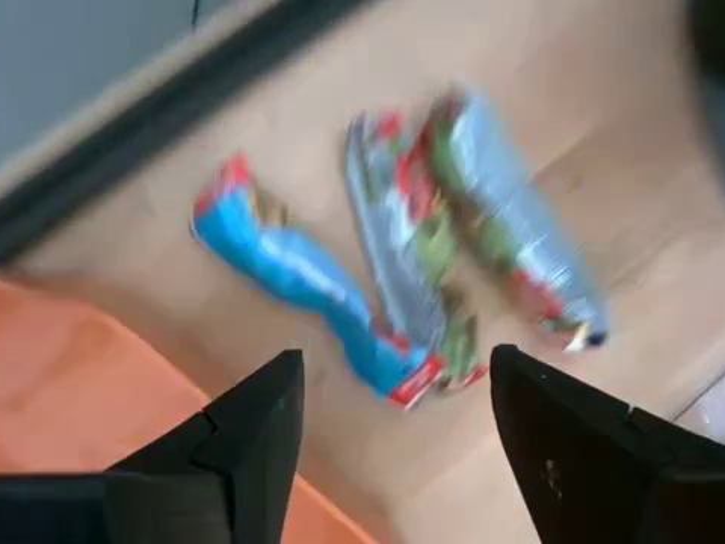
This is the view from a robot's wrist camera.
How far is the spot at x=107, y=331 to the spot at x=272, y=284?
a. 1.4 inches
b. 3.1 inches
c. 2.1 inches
b
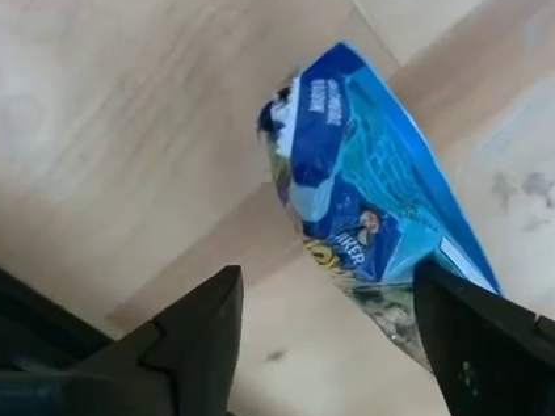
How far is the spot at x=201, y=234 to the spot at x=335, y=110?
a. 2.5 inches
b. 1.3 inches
a
